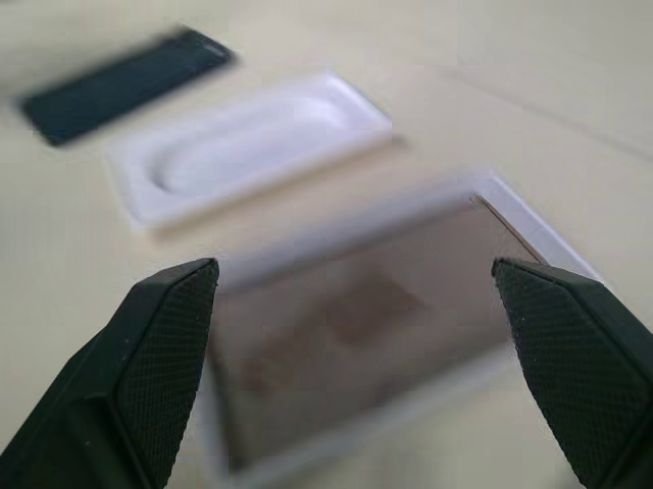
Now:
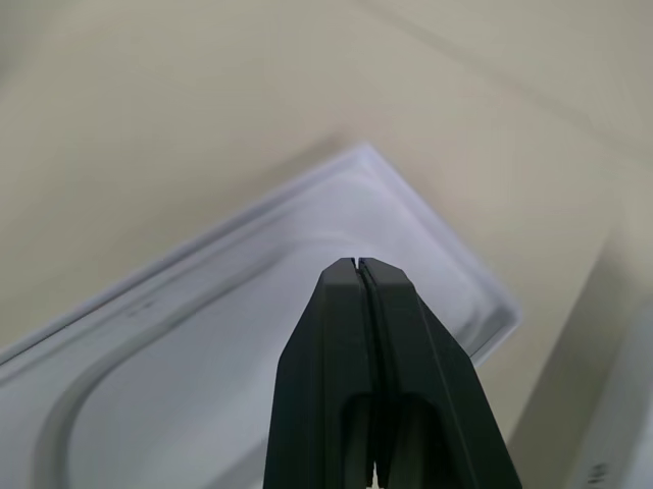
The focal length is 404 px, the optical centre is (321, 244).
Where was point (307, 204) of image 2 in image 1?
[429, 204]
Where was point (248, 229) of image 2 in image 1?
[382, 216]
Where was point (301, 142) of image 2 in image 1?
[427, 165]
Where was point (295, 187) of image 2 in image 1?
[420, 193]
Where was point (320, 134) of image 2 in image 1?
[443, 161]
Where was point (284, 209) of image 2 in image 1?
[410, 205]
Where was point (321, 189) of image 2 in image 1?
[441, 195]
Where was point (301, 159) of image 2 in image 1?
[426, 176]
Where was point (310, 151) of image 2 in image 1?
[434, 171]
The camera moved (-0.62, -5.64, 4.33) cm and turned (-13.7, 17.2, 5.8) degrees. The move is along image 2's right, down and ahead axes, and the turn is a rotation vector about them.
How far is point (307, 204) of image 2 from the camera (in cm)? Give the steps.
Same point in image 1: (429, 204)
Lens distortion: small
Without the rotation = (429, 204) rotated by (13.7, -17.2, -5.8) degrees = (298, 100)
Parallax in y = 100 - 204 = -104 px
Pixels from centre = 100 - 244 = -144 px
Depth = (focal length × move down - pixels from centre × move ahead) / parallax = (404 × (-5.64) - (-144) × 4.33) / (-104) = (-2278.56 - (-623.52)) / (-104) = -1655.04 / (-104) = 15.9 cm
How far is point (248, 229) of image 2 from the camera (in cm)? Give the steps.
Same point in image 1: (382, 216)
Lens distortion: small
Without the rotation = (382, 216) rotated by (13.7, -17.2, -5.8) degrees = (251, 115)
Parallax in y = 115 - 229 = -114 px
Pixels from centre = 115 - 244 = -129 px
Depth = (focal length × move down - pixels from centre × move ahead) / parallax = (404 × (-5.64) - (-129) × 4.33) / (-114) = (-2278.56 - (-558.57)) / (-114) = -1719.99 / (-114) = 15.1 cm
